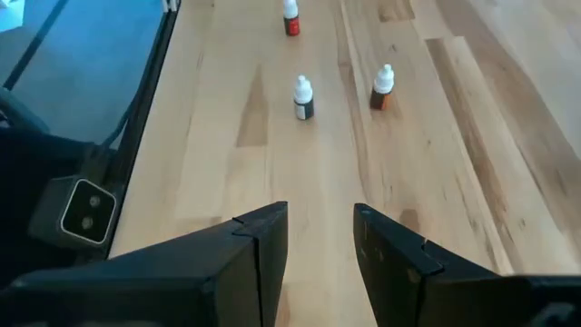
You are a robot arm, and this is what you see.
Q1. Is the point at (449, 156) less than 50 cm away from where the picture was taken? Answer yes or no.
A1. Yes.

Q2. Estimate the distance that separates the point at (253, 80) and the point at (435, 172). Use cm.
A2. About 21.0 cm.

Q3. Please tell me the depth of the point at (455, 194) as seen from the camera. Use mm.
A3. The depth is 241 mm.

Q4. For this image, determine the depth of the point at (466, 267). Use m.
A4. I'd say 0.061 m.

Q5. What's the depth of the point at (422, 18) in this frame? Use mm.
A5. Maybe 358 mm.

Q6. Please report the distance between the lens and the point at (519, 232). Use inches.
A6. Somewhere near 8.7 in.

